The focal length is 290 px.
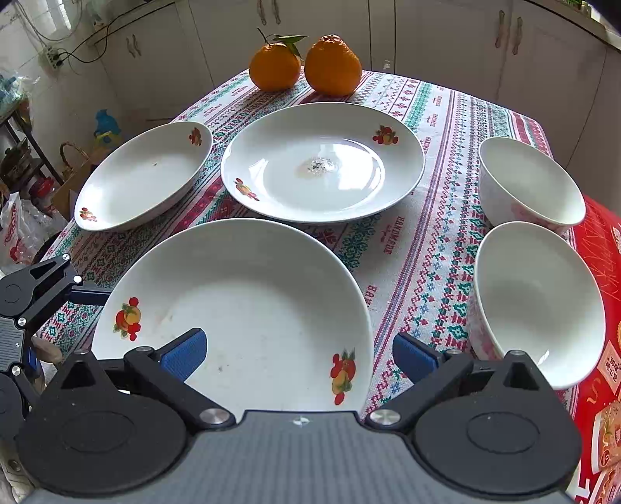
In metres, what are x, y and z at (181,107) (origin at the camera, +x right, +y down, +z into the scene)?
(-0.656, -0.880, 1.326)

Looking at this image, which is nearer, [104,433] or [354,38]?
[104,433]

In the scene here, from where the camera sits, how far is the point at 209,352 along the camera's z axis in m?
0.177

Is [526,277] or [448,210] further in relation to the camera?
[448,210]

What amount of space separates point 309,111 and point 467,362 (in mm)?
294

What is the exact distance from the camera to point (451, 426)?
0.048m

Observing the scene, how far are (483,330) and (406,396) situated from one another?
0.088m

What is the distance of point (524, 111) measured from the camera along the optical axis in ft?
2.201

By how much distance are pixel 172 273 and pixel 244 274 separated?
0.180 ft

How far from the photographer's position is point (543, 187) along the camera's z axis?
0.629 ft

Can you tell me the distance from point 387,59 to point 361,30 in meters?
0.139

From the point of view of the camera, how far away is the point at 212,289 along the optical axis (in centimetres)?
20.2

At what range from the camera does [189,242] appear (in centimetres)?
20.0

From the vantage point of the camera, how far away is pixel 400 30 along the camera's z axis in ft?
2.186

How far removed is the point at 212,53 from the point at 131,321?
51.04 inches

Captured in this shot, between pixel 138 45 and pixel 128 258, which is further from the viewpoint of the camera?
pixel 138 45

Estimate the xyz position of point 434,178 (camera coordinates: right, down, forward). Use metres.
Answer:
(0.129, -0.084, 0.249)

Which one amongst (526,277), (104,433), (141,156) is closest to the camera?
(104,433)

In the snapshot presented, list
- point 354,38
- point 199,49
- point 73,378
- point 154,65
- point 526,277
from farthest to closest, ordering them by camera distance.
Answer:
1. point 154,65
2. point 199,49
3. point 354,38
4. point 526,277
5. point 73,378

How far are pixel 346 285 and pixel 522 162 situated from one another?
217 millimetres

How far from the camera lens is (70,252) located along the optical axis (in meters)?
0.260

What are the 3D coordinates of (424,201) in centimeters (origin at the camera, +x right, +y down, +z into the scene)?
(10.9, -5.7, 23.4)

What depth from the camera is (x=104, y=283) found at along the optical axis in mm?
227
